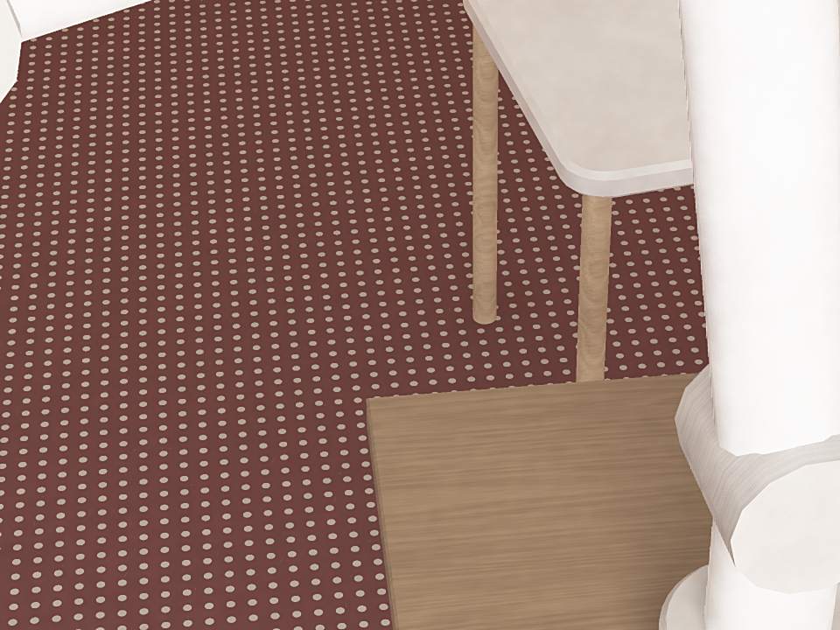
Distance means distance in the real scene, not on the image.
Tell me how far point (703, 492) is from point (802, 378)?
0.122 metres

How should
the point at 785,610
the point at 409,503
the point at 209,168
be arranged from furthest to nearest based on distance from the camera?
the point at 209,168, the point at 409,503, the point at 785,610

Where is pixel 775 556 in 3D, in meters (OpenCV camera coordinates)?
(0.193, 0.131, 1.197)

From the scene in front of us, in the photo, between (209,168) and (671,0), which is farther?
(209,168)

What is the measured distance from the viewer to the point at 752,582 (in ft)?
3.955

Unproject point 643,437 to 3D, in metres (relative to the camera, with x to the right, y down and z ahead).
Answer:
(0.152, 0.084, 1.498)

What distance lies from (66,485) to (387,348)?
0.417 metres

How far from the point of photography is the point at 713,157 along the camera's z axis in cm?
106.8

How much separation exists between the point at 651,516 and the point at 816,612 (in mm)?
195

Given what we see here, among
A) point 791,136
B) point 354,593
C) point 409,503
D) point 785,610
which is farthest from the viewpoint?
point 354,593

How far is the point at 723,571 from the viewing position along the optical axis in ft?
4.123

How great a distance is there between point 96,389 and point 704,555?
1256 millimetres

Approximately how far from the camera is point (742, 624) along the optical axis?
1.264 m

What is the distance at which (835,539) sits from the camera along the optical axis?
119.8cm

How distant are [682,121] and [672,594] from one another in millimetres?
866

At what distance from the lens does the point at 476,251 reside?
255.8cm

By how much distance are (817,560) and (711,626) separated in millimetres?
109

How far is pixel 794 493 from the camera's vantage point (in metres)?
1.171

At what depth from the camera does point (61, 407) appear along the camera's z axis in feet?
8.226

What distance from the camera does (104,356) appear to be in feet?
8.464

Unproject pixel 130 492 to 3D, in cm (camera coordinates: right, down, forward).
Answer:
(-31.4, 19.2, 239.1)

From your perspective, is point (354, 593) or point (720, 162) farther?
point (354, 593)
